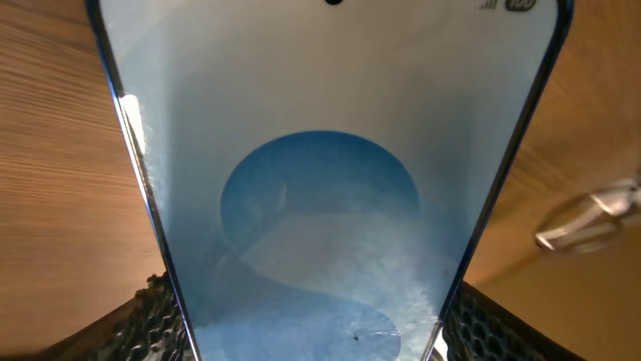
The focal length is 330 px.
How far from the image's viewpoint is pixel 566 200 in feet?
1.362

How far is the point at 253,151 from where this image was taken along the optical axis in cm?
6.6

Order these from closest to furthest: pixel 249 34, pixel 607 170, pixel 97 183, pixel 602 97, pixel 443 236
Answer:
pixel 249 34 → pixel 443 236 → pixel 97 183 → pixel 602 97 → pixel 607 170

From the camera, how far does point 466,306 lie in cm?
8.3

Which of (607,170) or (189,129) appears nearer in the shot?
(189,129)

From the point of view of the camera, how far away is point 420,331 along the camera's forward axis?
0.311 feet

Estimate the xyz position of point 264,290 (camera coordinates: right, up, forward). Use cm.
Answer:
(-1.5, -2.9, 8.5)

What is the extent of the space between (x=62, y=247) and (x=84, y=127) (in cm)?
8.9

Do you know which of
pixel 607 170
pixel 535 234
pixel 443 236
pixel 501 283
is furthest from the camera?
pixel 501 283

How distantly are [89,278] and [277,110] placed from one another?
0.206 metres

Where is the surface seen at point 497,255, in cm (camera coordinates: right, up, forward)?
(32.5, -13.7, 59.7)

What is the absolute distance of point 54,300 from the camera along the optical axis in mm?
207

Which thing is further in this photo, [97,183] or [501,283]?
[501,283]

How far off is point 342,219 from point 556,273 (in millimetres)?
917

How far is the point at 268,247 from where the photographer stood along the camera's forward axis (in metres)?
0.078

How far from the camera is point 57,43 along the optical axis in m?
0.091

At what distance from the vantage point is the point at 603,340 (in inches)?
27.00

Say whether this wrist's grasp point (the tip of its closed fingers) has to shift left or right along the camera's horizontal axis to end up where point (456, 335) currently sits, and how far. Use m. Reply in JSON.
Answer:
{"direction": "right", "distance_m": 0.036}

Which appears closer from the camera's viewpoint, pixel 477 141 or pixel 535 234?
pixel 477 141

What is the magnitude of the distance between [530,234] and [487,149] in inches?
22.25

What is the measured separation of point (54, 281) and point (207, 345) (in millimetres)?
157

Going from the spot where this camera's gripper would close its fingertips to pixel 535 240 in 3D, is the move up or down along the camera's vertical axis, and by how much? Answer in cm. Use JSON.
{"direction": "down", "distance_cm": 7.5}

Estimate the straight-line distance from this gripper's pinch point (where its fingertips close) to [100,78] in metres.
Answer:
0.096

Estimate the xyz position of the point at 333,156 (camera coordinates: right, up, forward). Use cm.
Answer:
(0.2, 0.5, 6.8)

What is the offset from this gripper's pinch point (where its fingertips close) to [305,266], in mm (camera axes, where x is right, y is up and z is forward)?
(-3, 12, -13)

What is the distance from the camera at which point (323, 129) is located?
6.5 centimetres

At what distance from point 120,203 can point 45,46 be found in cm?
8.1
